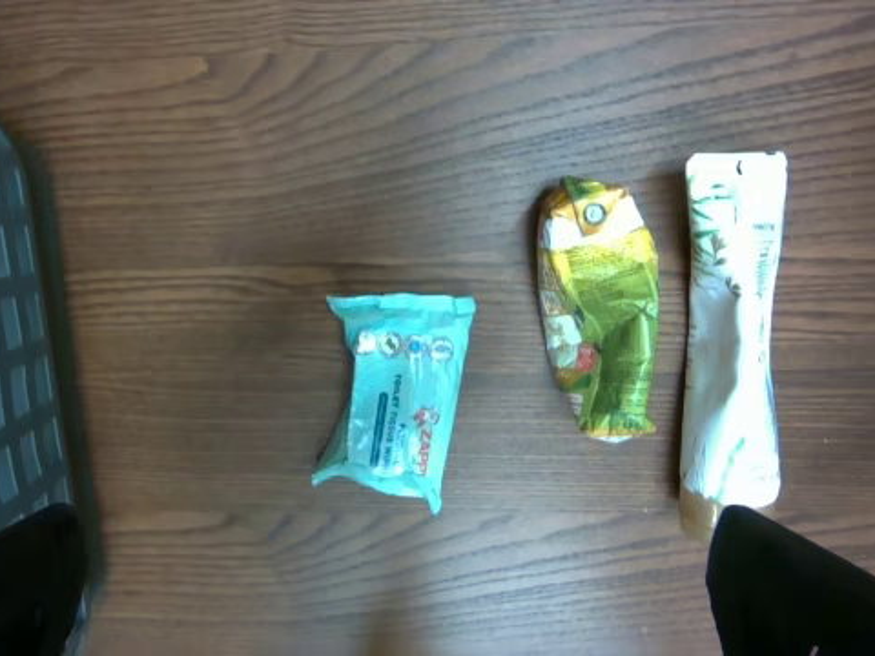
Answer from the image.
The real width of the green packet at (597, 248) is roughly 64 mm.
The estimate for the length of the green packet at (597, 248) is 131 mm.
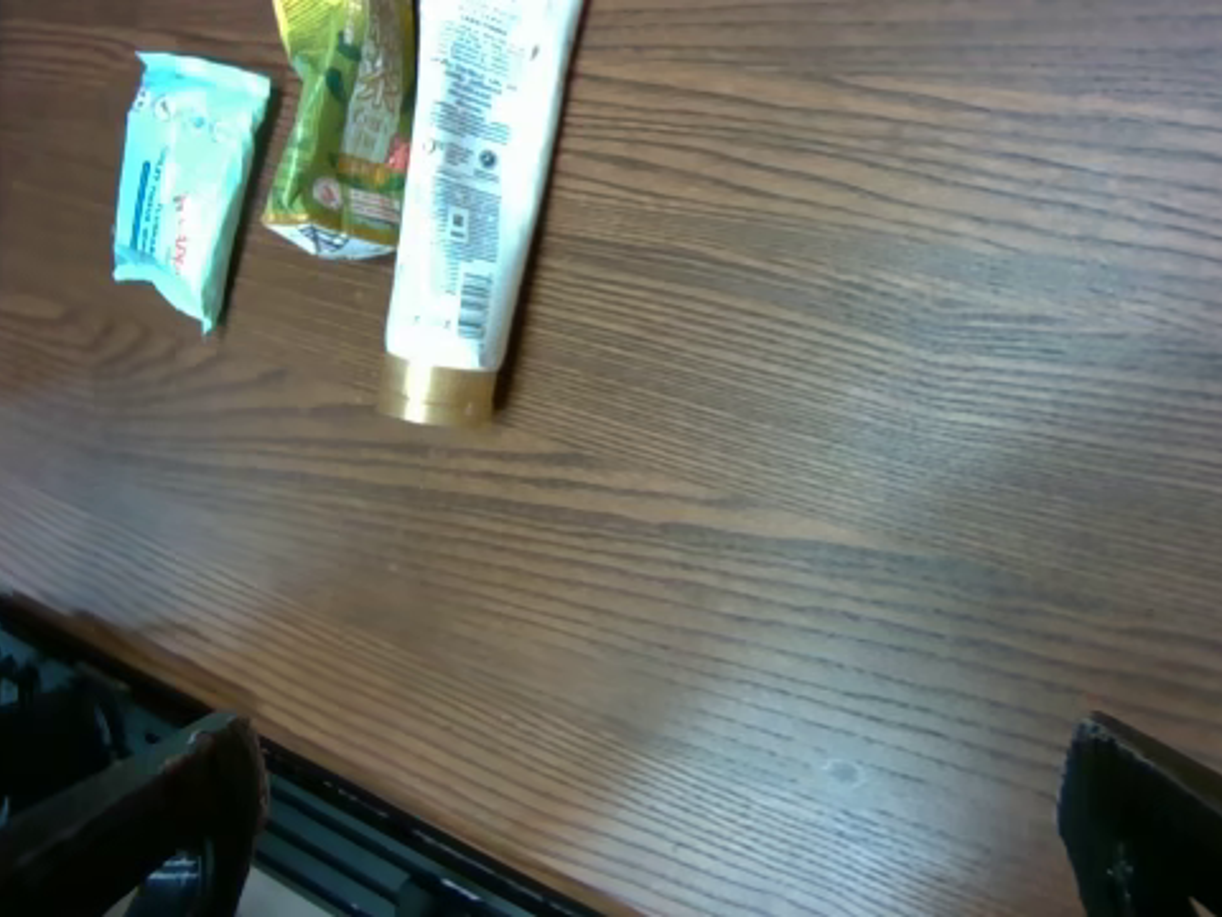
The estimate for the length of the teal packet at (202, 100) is 121 mm.
